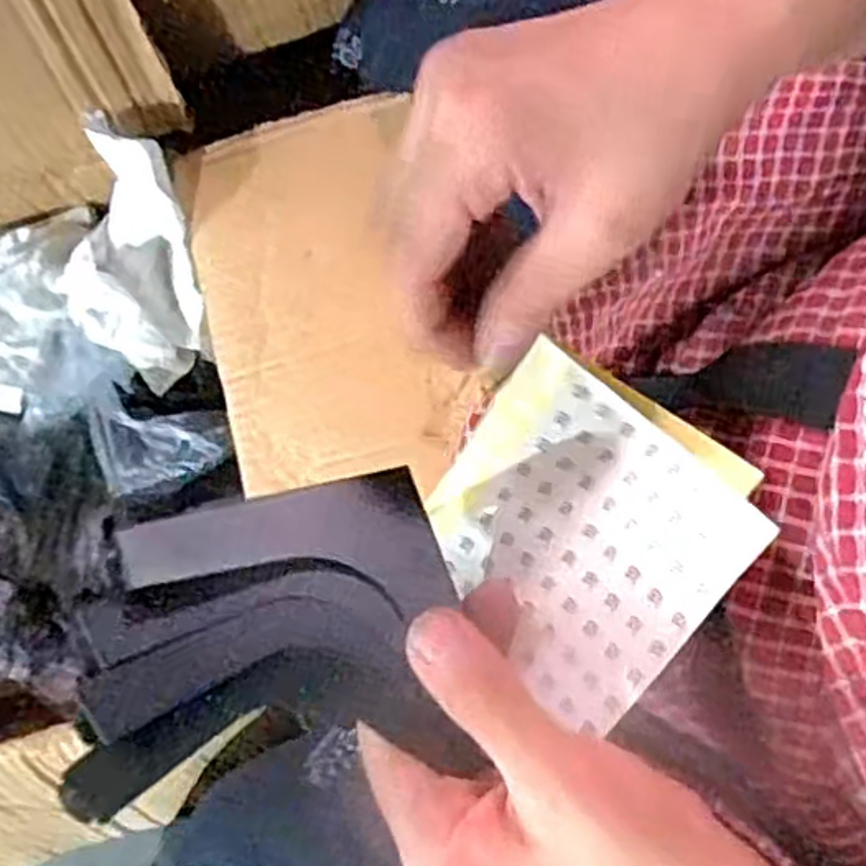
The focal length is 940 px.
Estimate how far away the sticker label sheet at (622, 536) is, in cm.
33.7
